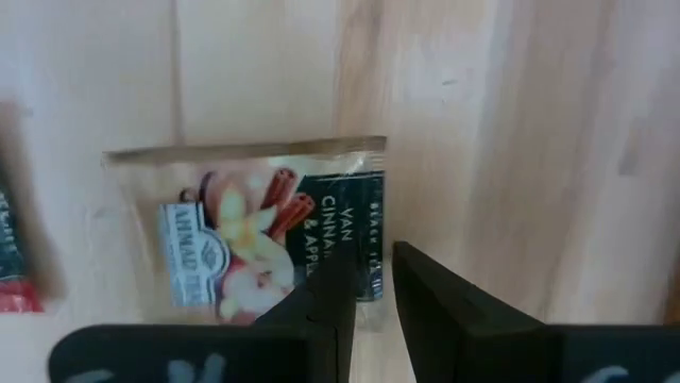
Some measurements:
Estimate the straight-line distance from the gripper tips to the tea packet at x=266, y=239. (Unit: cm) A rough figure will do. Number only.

3

